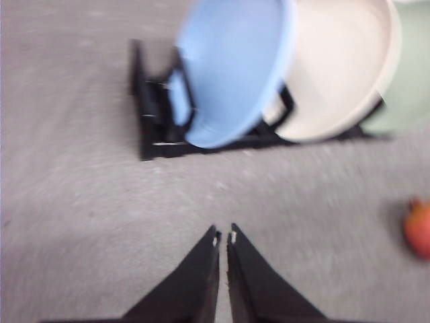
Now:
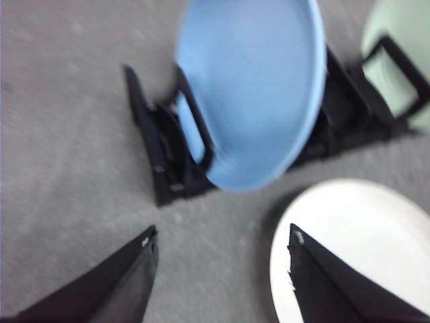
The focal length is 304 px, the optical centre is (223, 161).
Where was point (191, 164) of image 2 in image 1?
[175, 126]
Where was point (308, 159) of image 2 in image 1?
[274, 140]
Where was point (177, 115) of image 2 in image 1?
[167, 89]
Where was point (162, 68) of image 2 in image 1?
[159, 55]
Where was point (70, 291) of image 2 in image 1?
on the gripper
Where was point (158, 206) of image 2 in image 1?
[141, 158]
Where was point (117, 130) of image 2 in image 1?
[114, 95]
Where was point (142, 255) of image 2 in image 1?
on the gripper
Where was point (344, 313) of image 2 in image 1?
on the gripper
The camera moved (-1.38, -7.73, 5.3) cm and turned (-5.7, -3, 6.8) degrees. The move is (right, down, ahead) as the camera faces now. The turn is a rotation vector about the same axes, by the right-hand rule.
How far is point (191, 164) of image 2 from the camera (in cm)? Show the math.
Same point in image 1: (175, 126)
Lens distortion: small
Without the rotation = (175, 126) rotated by (5.7, 3, -6.8) degrees = (185, 100)
Shift in y = 100 - 164 = -64 px
Pixels from centre = 100 - 161 = -61 px
Depth = (focal length * move down - pixels from centre * move ahead) / shift = (304 * (-7.73) - (-61) * 5.3) / (-64) = (-2349.92 - (-323.3)) / (-64) = -2026.62 / (-64) = 31.7 cm
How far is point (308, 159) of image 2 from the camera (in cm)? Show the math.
Same point in image 1: (274, 140)
Lens distortion: small
Without the rotation = (274, 140) rotated by (5.7, 3, -6.8) degrees = (287, 102)
Shift in y = 102 - 159 = -57 px
Pixels from centre = 102 - 161 = -59 px
Depth = (focal length * move down - pixels from centre * move ahead) / shift = (304 * (-7.73) - (-59) * 5.3) / (-57) = (-2349.92 - (-312.7)) / (-57) = -2037.22 / (-57) = 35.7 cm
